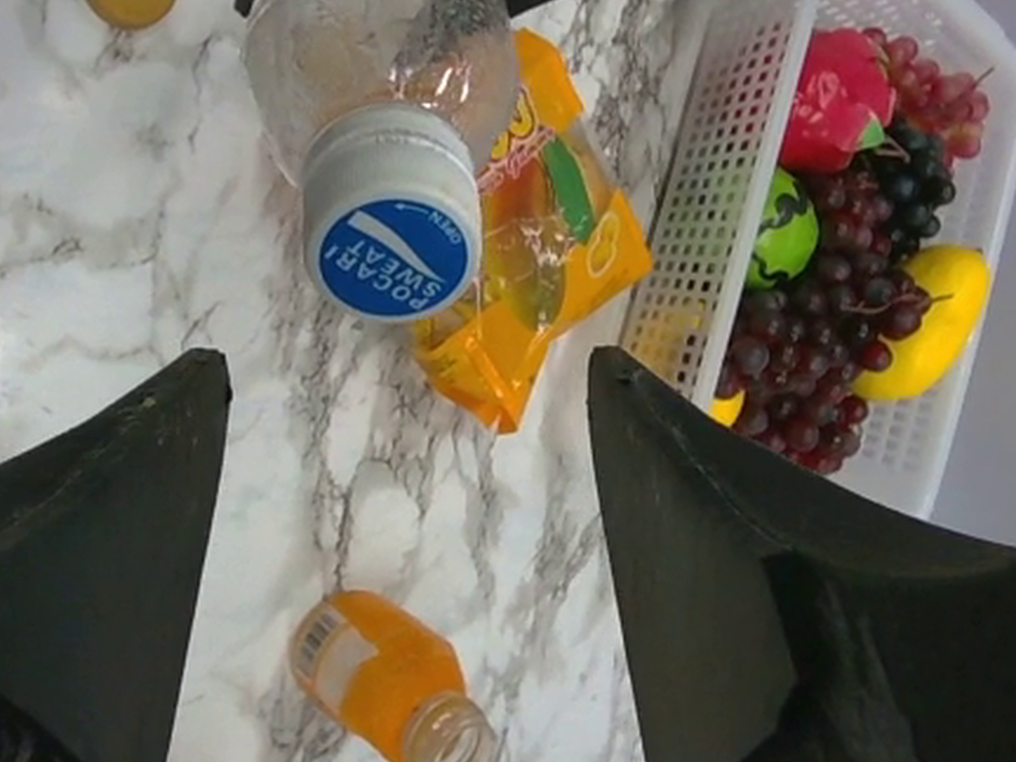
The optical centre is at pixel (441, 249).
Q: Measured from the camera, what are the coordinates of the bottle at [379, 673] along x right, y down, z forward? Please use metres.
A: (-0.029, 0.198, 0.429)
